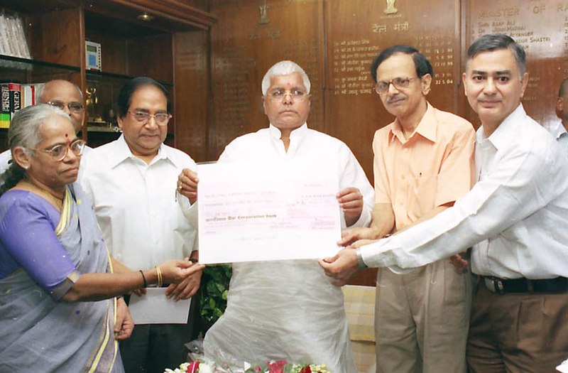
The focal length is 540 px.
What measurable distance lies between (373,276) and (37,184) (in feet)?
8.17

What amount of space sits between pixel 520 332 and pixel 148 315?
4.72ft

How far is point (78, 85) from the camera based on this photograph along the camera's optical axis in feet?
10.8

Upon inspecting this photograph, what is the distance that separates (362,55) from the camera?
3742 millimetres

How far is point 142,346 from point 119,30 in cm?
260

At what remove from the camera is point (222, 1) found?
4160mm

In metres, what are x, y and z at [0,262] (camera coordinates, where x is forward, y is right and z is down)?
(1.69, -0.89, 0.24)

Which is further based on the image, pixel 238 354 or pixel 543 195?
pixel 238 354

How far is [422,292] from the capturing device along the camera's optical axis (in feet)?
7.03

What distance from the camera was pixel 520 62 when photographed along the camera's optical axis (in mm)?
1886

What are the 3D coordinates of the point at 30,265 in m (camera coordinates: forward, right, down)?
(1.62, -0.76, 0.24)

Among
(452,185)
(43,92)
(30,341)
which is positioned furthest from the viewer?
(43,92)

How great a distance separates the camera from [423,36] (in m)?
3.54

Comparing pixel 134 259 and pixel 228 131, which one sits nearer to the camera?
pixel 134 259

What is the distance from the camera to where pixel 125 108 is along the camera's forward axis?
2.33 m

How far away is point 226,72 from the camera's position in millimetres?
4188

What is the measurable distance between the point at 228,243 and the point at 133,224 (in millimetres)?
540

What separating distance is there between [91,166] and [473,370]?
68.5 inches

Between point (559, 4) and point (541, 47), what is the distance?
0.26 m

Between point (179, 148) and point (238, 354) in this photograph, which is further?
point (179, 148)

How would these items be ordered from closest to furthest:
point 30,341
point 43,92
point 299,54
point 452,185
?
point 30,341 < point 452,185 < point 43,92 < point 299,54

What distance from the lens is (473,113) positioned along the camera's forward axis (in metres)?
3.48

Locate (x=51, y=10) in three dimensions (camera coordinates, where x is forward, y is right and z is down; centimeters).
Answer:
(330, -142, -107)
